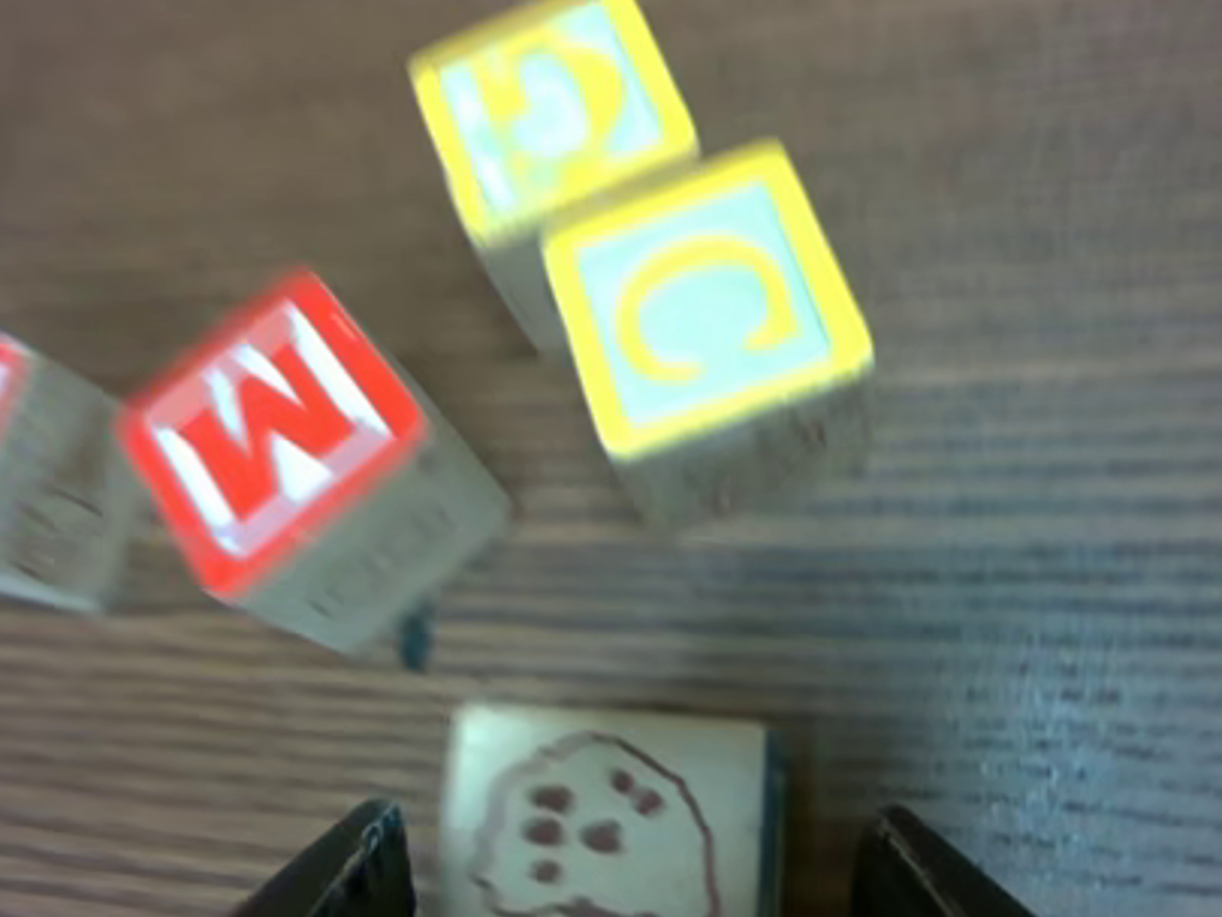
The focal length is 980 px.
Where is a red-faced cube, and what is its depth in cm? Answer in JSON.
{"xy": [327, 499], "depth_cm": 10.5}
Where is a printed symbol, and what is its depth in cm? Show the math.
Position in the image: (595, 843)
Edge pixels: (472, 879), (713, 879)
Size in pixels = 713 - 472 = 241 px
Actual size ≈ 2.2 cm
Distance from the camera = focal length * actual size / size in pixels = 980 * 2.2 / 241 = 8.9 cm
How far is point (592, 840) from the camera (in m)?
0.089
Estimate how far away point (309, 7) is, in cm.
17.4
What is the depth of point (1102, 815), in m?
0.107
